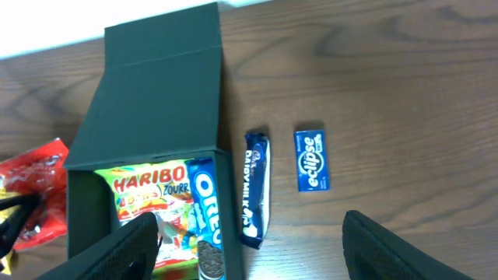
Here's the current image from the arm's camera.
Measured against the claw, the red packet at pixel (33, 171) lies left.
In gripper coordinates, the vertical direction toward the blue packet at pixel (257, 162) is down.
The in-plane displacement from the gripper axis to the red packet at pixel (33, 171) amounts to 12in left and 5in down.
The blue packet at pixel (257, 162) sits 9in from the gripper's fingertips.
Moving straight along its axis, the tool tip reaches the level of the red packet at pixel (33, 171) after 10in.
